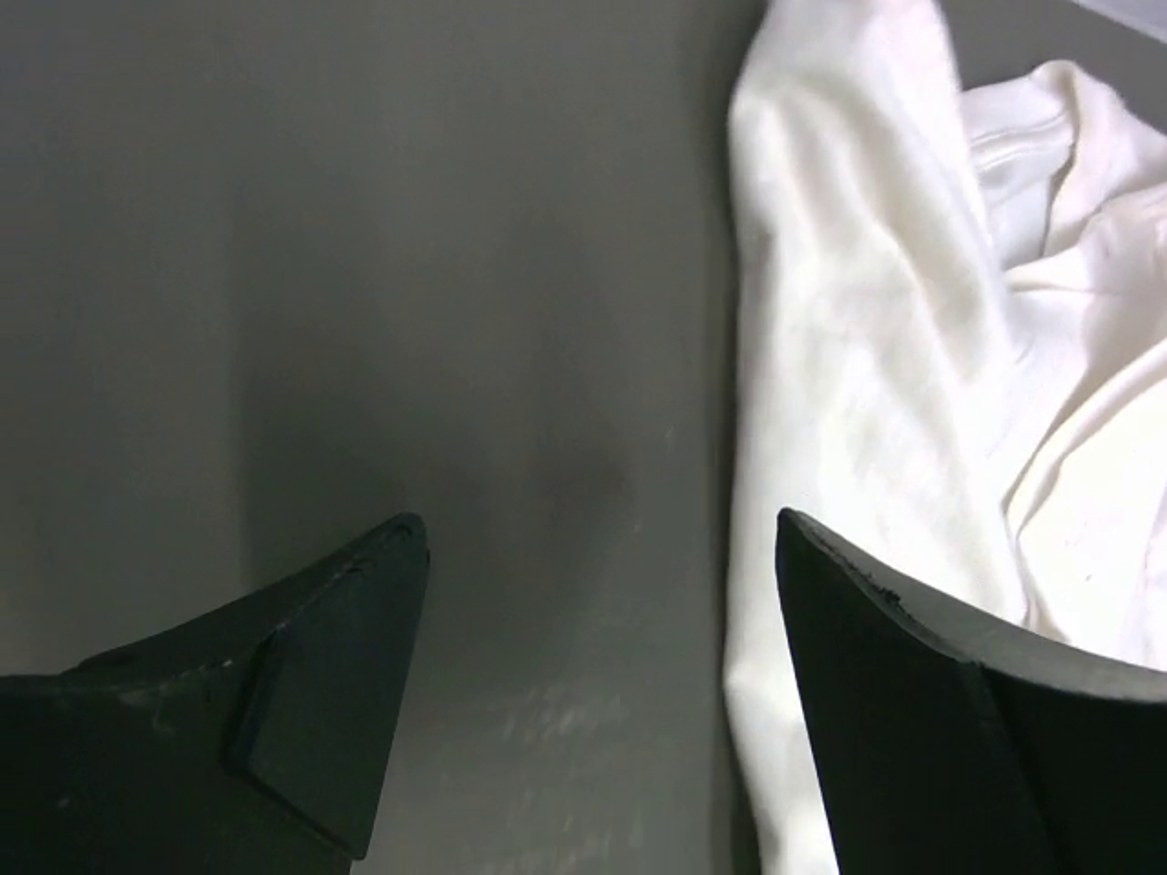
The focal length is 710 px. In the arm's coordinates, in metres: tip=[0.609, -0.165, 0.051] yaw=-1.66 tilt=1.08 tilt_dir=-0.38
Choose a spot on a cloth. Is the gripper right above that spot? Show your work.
Cloth: at (954, 354)
Going straight down, the gripper lands at: (557, 530)
Gap right in the picture ≈ 0.102 m
Gap up in the picture ≈ 0.047 m
Picture right, in the arm's axes = (cos(yaw), sin(yaw)) = (cos(-1.66), sin(-1.66)) = (-0.089, -0.996)
Picture up, in the arm's axes = (-sin(yaw), cos(yaw)) = (0.996, -0.089)
Move = gap right * picture right + gap up * picture up = 0.102 * (-0.089, -0.996) + 0.047 * (0.996, -0.089) = (0.038, -0.106) m
Target = tip + move = (0.609, -0.165) + (0.038, -0.106) = (0.647, -0.271) m
Length of the move = sqrt(0.038^2 + (-0.106)^2) = 0.113 m
Lined up (within 0.02 m)? 0.113 >= 0.02, so no
